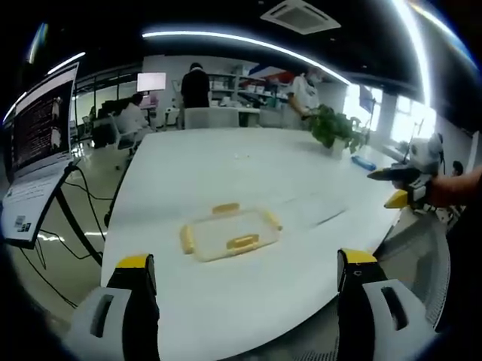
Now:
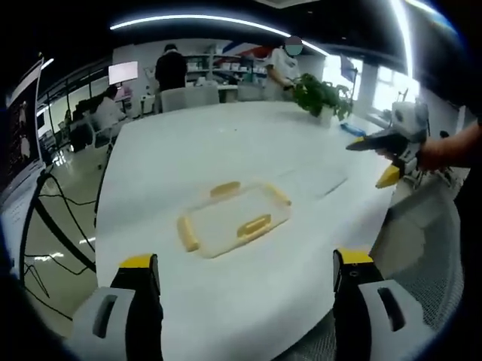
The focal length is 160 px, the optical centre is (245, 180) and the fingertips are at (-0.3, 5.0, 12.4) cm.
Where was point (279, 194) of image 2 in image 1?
[273, 219]
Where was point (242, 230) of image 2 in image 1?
[231, 243]
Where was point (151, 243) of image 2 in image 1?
[154, 243]
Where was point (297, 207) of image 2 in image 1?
[288, 233]
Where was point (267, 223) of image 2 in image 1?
[255, 242]
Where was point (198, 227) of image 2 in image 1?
[197, 236]
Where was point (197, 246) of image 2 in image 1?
[193, 250]
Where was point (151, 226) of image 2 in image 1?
[158, 230]
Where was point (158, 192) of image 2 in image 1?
[169, 202]
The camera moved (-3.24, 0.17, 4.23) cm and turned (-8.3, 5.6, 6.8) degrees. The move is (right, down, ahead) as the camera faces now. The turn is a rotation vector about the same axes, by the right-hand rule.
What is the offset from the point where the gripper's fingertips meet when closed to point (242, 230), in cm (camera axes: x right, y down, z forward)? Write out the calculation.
Match in image 1: (231, 243)
Lens distortion: small
Corrected for the turn = (231, 243) rotated by (8.3, -5.6, -6.8) degrees = (222, 220)
Disparity in x = 222 - 242 = -20 px
Pixels from centre = 222 - 245 = -23 px
Depth = (focal length * move right - pixels from centre * move ahead) / disparity = (160 * (-3.24) - (-23) * 4.23) / (-20) = (-518.4 - (-97.29)) / (-20) = -421.11 / (-20) = 21.1 cm
Right of the camera ~ -0.4 cm
Down from the camera ~ 6.9 cm
Offset = (right, down, depth) - fingertips = (-0.4, 6.9, 21.1) - (-0.3, 5.0, 12.4) = (-0.1, 1.9, 8.7) cm
Between the fingers? no
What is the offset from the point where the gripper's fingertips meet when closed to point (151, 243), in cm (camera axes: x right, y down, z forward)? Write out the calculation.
Match in image 1: (154, 243)
Lens distortion: too large to triangulate
Depth ~ 21.1 cm
Right of the camera ~ -15.4 cm
Down from the camera ~ 10.2 cm
Offset = (right, down, depth) - fingertips = (-15.4, 10.2, 21.1) - (-0.3, 5.0, 12.4) = (-15.1, 5.2, 8.7) cm
Between the fingers? no
